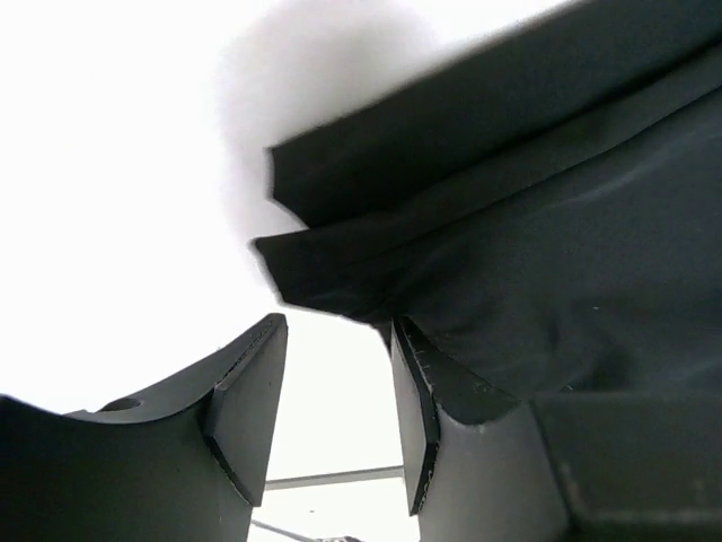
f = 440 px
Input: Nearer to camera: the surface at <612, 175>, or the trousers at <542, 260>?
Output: the surface at <612, 175>
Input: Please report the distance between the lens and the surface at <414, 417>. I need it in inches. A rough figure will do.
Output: 4 inches
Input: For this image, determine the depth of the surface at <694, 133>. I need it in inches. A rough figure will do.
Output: 4 inches
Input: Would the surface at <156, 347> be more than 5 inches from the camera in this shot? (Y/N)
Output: Y
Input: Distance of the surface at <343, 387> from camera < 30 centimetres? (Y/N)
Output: Y
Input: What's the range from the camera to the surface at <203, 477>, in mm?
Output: 73 millimetres
